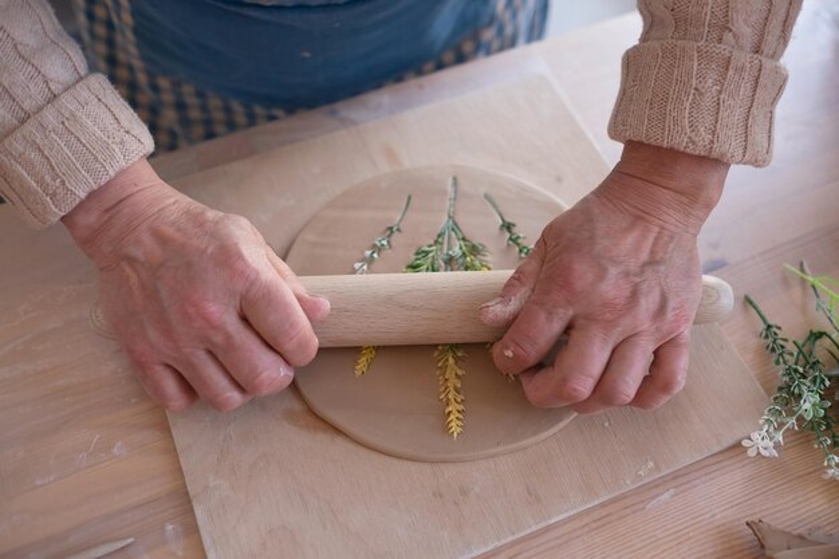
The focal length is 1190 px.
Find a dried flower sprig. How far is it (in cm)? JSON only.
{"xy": [450, 260], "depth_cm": 81.8}
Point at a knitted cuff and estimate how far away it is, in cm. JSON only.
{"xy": [698, 101], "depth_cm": 73.1}
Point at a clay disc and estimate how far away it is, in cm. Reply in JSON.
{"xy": [410, 370], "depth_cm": 77.6}
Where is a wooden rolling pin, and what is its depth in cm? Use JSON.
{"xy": [428, 307], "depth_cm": 75.7}
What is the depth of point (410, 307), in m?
0.757
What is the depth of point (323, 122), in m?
0.932
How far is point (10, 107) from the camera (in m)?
0.745
